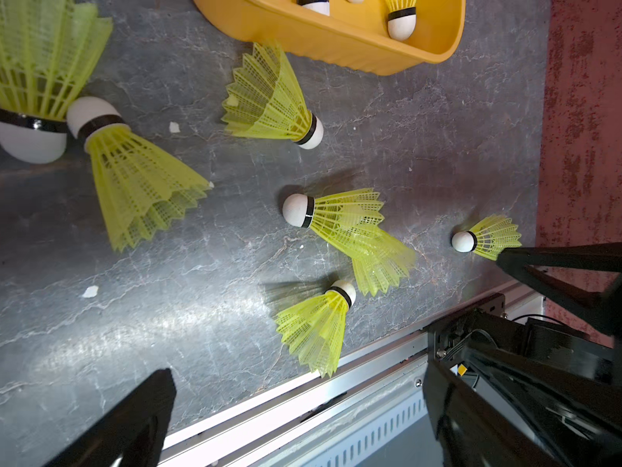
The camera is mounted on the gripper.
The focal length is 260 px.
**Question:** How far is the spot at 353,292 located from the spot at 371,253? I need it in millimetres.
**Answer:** Estimated: 42 mm.

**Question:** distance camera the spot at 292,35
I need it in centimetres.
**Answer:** It's about 18.4 cm away.

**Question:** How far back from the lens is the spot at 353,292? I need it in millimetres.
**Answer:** Approximately 256 mm.

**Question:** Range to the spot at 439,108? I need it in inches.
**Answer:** The camera is 13.5 in from the spot at 439,108.

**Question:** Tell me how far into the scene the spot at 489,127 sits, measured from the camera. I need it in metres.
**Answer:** It's 0.414 m away.

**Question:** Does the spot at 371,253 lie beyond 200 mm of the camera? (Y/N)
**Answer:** Y.

